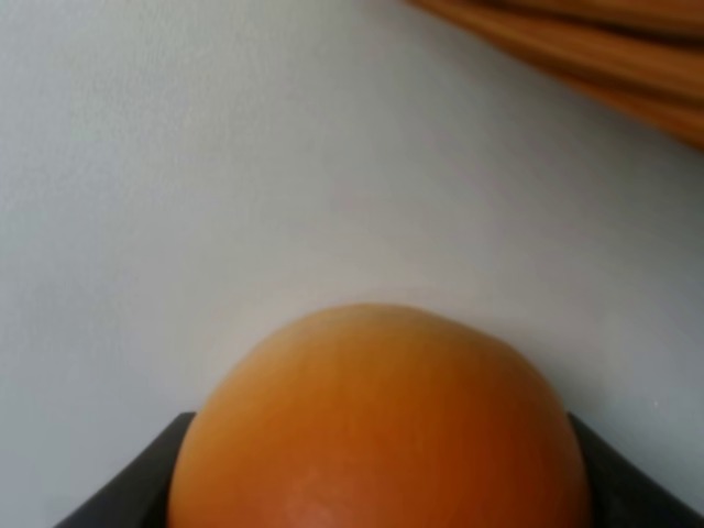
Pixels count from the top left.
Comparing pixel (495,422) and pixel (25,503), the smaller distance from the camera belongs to pixel (495,422).
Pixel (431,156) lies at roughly 4 inches from the camera.
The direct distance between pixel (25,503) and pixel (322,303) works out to 3 inches.
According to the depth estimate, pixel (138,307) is 5 inches from the camera.
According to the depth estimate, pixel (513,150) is 5 inches from the camera.
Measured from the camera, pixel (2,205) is 4 inches away.
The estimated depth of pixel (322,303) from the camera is 5 inches.
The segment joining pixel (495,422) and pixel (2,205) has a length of 3 inches.
